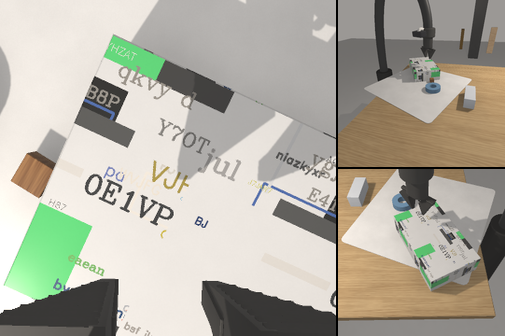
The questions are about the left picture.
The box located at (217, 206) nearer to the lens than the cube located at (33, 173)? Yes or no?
Yes

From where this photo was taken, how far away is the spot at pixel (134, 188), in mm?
156 mm

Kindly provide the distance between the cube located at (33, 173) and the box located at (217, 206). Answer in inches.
4.2 in

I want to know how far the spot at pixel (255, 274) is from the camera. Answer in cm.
16.7 cm

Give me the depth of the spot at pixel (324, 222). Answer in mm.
167 mm

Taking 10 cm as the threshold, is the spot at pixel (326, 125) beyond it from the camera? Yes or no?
Yes

